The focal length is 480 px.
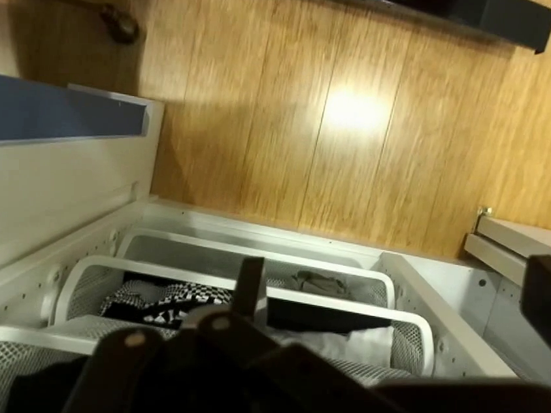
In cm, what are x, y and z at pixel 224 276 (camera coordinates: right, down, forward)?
(-7.9, 11.0, 75.6)

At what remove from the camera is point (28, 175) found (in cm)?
49.6

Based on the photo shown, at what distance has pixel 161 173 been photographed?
0.963 metres

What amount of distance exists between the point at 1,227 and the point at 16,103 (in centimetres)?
11.6

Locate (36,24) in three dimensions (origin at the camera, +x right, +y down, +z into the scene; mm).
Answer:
(-442, -339, 931)

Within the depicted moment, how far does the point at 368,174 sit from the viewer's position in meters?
0.953

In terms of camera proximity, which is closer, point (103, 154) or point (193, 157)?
point (103, 154)

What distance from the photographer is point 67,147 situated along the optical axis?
22.44 inches

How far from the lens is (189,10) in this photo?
0.912 metres

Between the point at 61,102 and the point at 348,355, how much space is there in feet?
1.451

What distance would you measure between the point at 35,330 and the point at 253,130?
603 mm

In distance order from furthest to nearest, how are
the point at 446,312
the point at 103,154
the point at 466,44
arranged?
the point at 466,44 > the point at 103,154 > the point at 446,312

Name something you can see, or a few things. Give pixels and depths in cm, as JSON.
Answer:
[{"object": "closet divider", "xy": [438, 315], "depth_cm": 58.4}]

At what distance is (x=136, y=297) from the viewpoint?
22.69 inches

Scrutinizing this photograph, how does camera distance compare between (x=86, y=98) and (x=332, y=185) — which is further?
(x=332, y=185)

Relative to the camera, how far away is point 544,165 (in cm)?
95.0

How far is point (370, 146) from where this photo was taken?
0.943 metres

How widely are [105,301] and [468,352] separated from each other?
0.422m
